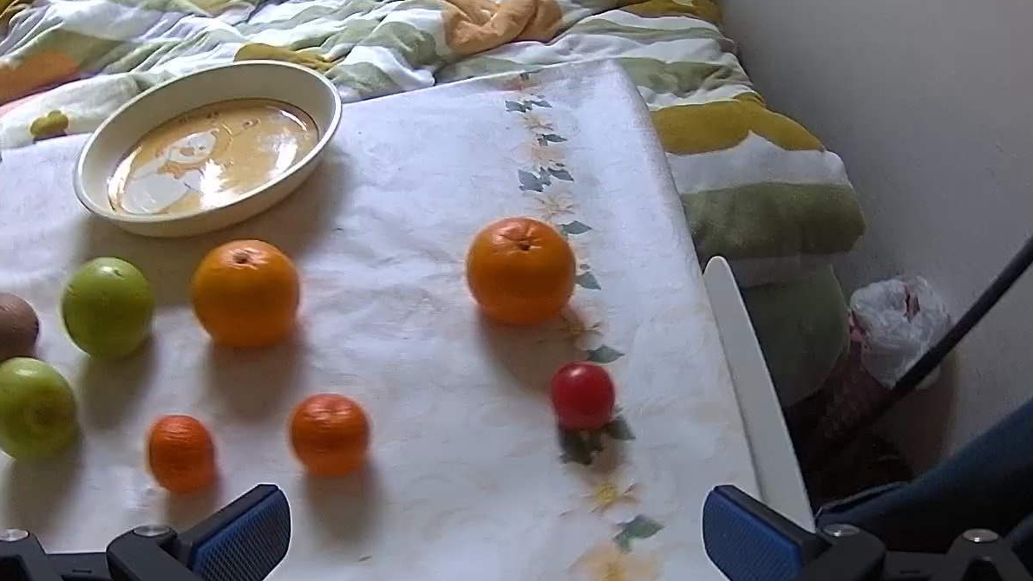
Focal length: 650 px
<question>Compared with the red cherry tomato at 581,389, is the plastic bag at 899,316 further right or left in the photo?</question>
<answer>right</answer>
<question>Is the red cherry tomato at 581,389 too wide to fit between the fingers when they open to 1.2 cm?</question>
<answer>yes</answer>
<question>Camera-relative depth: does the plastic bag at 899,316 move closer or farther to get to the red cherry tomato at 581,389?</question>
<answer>closer</answer>
